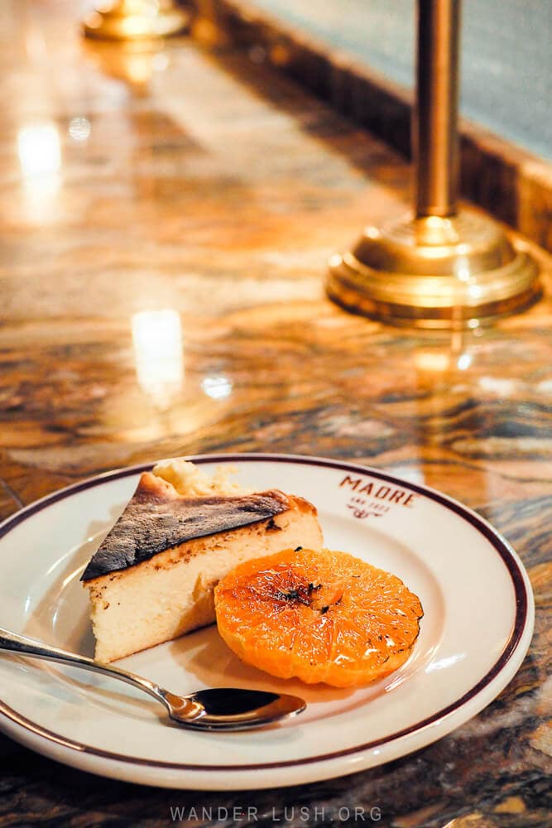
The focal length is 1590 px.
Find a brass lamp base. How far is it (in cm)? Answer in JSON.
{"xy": [435, 273], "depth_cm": 87.4}
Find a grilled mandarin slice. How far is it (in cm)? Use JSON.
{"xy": [317, 617], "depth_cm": 54.1}
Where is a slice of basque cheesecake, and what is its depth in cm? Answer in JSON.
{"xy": [184, 553], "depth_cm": 58.5}
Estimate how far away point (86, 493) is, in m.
0.647
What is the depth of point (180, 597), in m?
0.584
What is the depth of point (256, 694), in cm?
53.4
